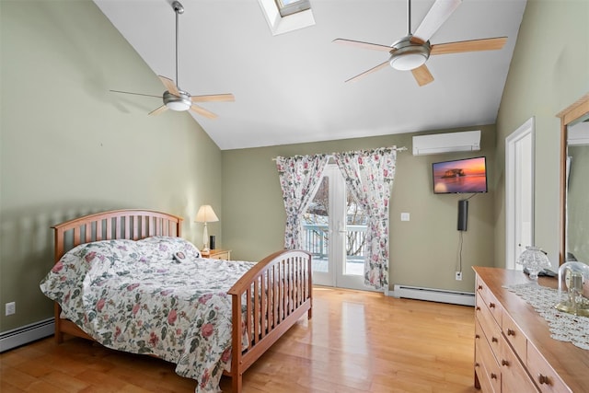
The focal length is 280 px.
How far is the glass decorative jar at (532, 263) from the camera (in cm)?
173.2
